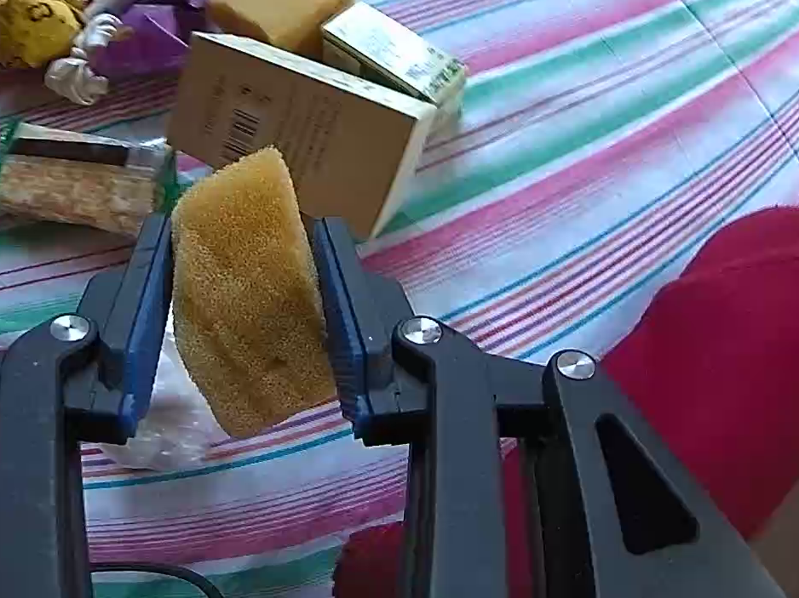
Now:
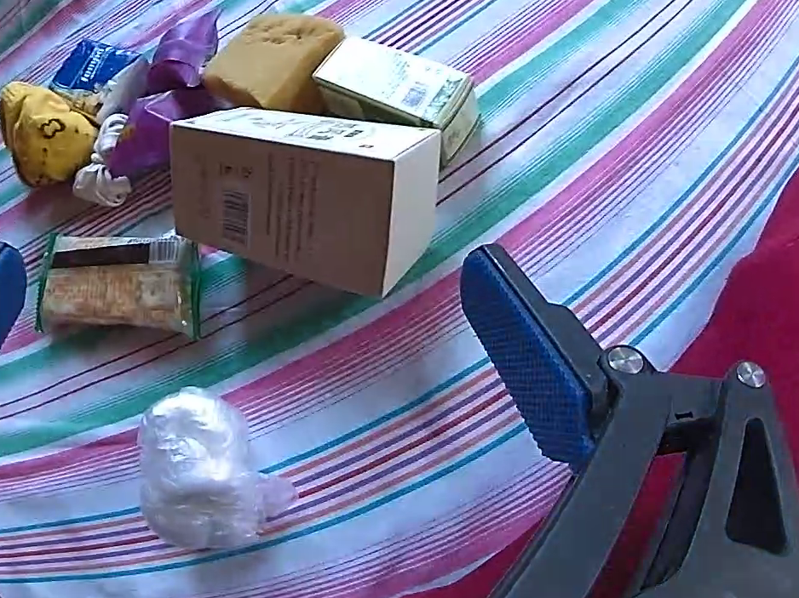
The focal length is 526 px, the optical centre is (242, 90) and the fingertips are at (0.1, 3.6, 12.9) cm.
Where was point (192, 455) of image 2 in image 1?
[163, 366]
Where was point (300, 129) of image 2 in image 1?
[318, 71]
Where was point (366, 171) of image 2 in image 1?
[390, 122]
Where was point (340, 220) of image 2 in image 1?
[348, 162]
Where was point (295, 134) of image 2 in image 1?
[318, 74]
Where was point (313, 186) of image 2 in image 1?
[330, 125]
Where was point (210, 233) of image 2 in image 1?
[208, 149]
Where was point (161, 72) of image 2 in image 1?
out of view
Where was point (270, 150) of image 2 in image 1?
[297, 83]
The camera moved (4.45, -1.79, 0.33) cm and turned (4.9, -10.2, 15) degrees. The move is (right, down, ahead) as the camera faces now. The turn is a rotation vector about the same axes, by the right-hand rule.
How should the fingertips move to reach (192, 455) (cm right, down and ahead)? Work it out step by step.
Match in image 1: (163, 366)
Lens distortion: significant, but it mostly cancels in the depth
With the camera's turn undone = (163, 366) rotated by (-4.9, 10.2, -15) degrees = (339, 426)
Disparity in x = 339 - 192 = 147 px
Pixels from centre = 339 - 242 = 97 px
Depth = (focal length * move right - pixels from centre * move ahead) / disparity = (526 * 4.45 - 97 * 0.33) / 147 = (2340.7 - 32.01) / 147 = 2308.69 / 147 = 15.7 cm
Right of the camera ~ -1.8 cm
Down from the camera ~ 13.3 cm
From the fingertips = (right, down, depth) - fingertips = (-1.8, 13.3, 15.7) - (0.1, 3.6, 12.9) = (-1.9, 9.7, 2.8) cm
Would closing now pinch that exact spot? no
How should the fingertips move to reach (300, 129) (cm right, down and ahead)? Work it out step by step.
Match in image 1: (318, 71)
Lens distortion: small
With the camera's turn undone = (318, 71) rotated by (-4.9, 10.2, -15) degrees = (414, 83)
Disparity in x = 414 - 300 = 114 px
Pixels from centre = 414 - 242 = 172 px
Depth = (focal length * move right - pixels from centre * move ahead) / disparity = (526 * 4.45 - 172 * 0.33) / 114 = (2340.7 - 56.76) / 114 = 2283.94 / 114 = 20.0 cm
Right of the camera = (x - centre x) * depth / focal length = (300 - 242) * 20.0 / 526 = 2.2 cm
Down from the camera = (y - centre y) * depth / focal length = (129 - 90) * 20.0 / 526 = 1.5 cm
From the fingertips = (right, down, depth) - fingertips = (2.2, 1.5, 20.0) - (0.1, 3.6, 12.9) = (2.1, -2.1, 7.1) cm
Would closing now pinch that exact spot? no
